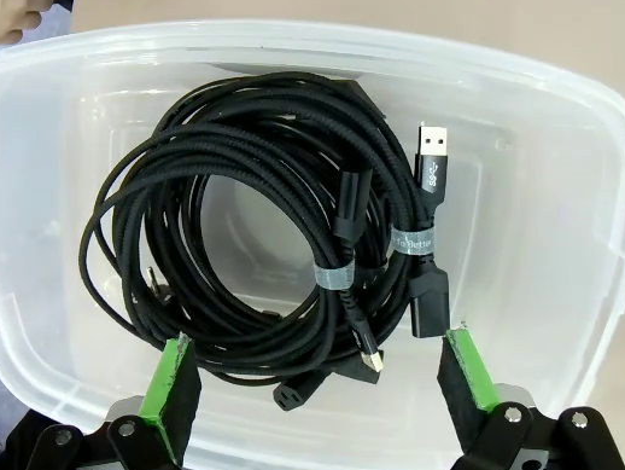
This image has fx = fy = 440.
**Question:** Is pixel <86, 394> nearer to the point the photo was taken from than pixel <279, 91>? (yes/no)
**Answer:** no

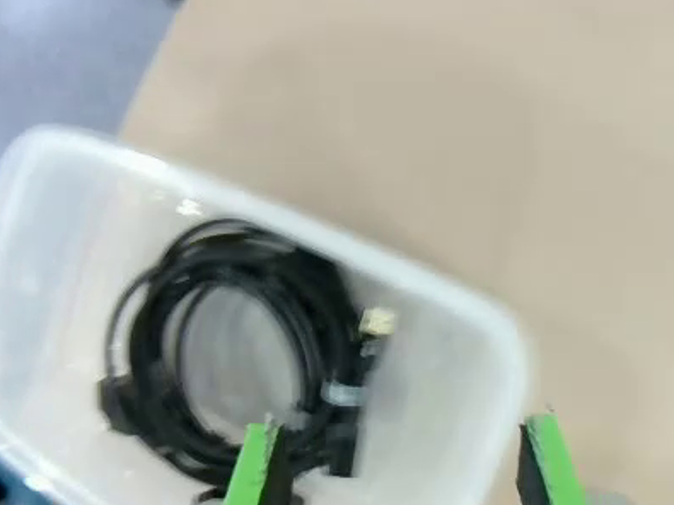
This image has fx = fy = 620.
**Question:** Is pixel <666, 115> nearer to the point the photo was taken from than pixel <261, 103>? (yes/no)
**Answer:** yes

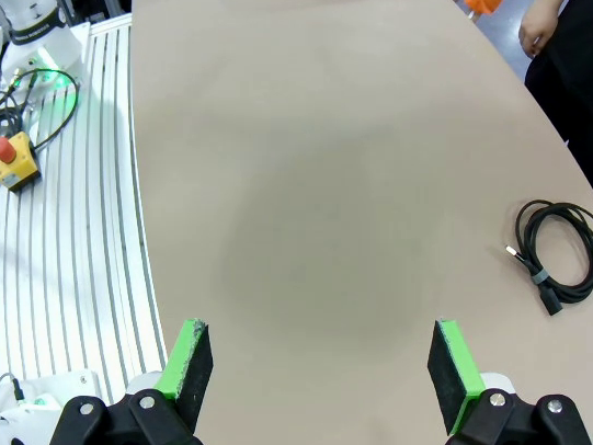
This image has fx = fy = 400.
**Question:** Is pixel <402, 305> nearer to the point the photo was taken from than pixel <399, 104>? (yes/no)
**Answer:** yes

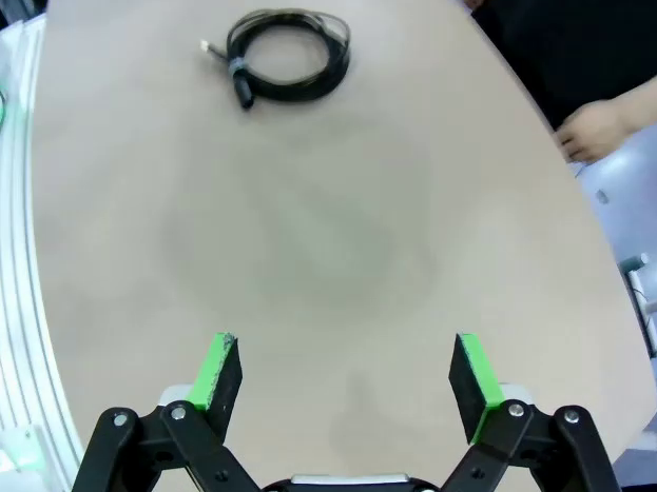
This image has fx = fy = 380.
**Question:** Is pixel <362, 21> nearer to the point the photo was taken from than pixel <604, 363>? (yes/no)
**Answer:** no

